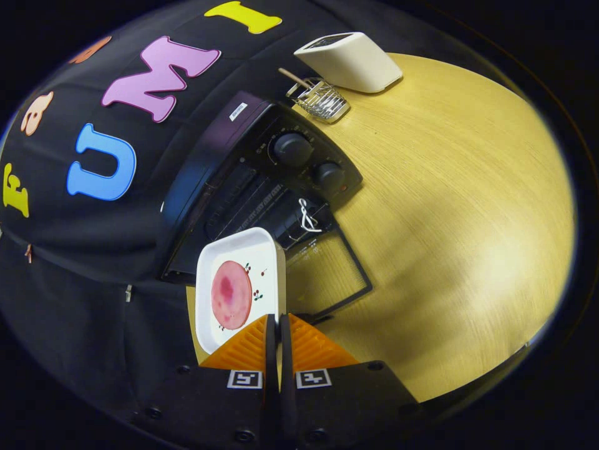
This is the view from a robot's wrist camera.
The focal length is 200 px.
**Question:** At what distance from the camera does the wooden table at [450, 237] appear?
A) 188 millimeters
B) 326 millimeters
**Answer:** A)

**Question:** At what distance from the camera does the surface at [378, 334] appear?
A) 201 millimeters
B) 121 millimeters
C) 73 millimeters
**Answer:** A)

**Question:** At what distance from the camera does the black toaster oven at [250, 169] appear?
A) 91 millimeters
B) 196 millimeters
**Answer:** B)

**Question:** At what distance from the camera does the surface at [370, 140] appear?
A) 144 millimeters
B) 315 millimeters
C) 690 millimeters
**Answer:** B)

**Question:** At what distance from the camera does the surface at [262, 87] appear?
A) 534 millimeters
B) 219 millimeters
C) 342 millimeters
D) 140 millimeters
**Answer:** A)

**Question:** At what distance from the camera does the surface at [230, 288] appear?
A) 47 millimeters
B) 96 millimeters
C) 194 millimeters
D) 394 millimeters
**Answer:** C)

